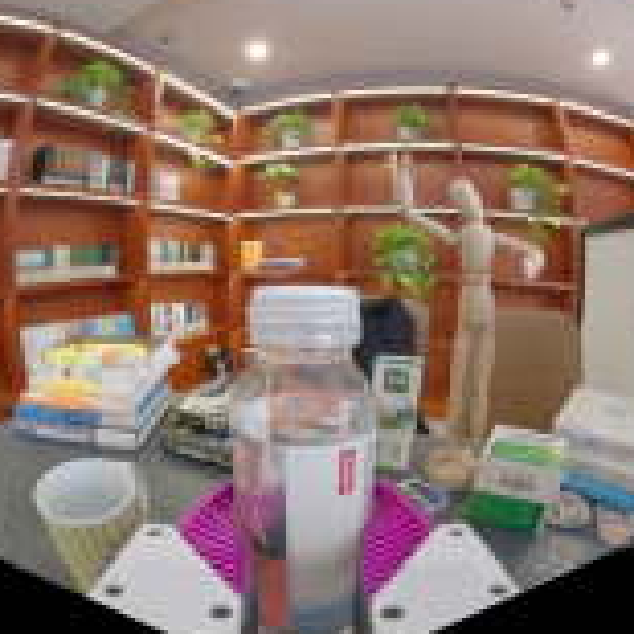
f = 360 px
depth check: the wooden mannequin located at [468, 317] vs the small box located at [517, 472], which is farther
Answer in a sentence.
Of the two, the wooden mannequin located at [468, 317] and the small box located at [517, 472], the farther is the wooden mannequin.
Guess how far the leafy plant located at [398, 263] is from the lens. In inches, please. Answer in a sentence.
The distance from the camera to the leafy plant located at [398, 263] is 82.0 in.
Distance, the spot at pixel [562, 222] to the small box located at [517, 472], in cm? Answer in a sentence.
distance from the spot at pixel [562, 222] to the small box located at [517, 472] is roughly 229.9 cm
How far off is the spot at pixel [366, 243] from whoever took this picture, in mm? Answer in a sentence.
Relative to the camera, the spot at pixel [366, 243] sits at a depth of 2436 mm.
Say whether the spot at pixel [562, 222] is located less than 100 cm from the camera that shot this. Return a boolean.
false
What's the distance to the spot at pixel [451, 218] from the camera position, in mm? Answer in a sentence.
The distance from the camera to the spot at pixel [451, 218] is 2202 mm.
